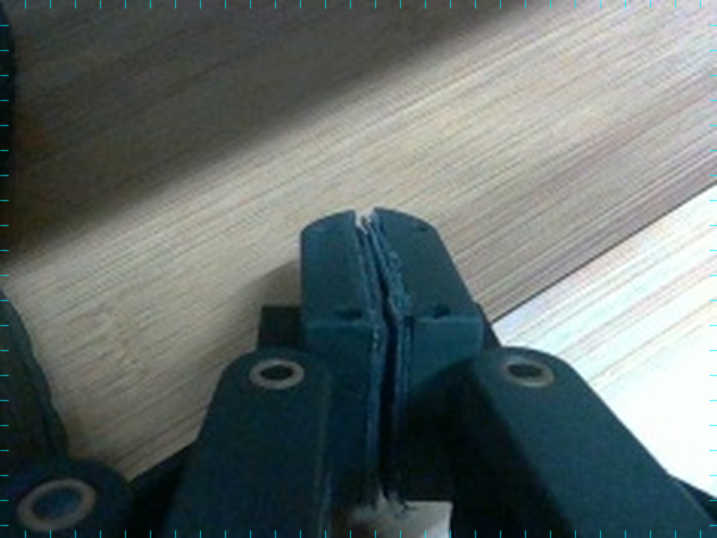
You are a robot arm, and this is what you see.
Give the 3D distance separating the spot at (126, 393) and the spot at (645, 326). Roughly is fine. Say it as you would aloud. Nine centimetres
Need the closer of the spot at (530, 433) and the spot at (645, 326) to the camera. The spot at (530, 433)
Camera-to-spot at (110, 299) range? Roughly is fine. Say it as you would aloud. Twelve centimetres
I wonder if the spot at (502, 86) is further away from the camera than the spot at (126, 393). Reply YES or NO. YES
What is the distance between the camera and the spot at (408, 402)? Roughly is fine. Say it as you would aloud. Eight centimetres
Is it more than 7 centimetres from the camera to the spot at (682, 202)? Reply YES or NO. YES
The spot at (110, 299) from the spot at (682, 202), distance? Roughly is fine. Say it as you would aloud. Eleven centimetres
